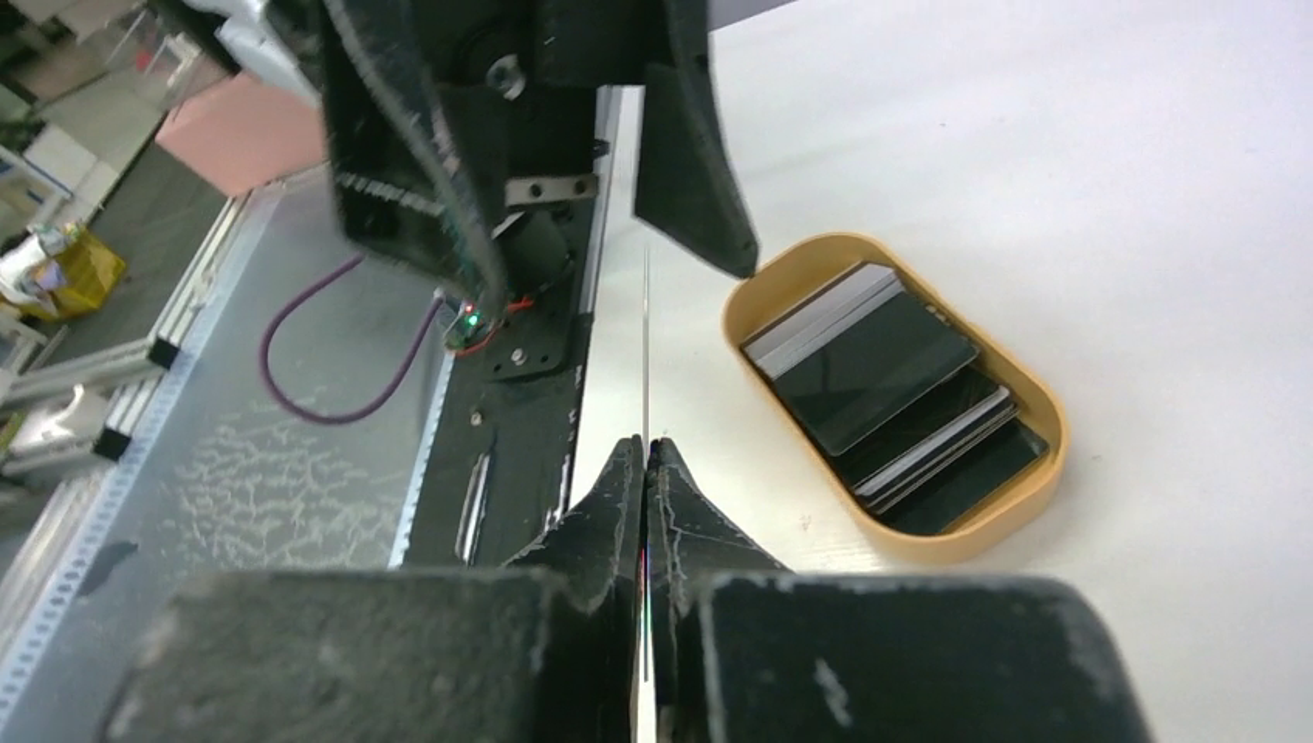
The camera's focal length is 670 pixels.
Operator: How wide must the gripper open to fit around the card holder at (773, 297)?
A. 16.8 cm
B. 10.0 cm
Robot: B
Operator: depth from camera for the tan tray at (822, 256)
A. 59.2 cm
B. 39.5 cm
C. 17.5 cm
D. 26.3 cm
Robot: B
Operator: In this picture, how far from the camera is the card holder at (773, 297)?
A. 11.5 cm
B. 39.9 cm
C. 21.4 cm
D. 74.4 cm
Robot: B
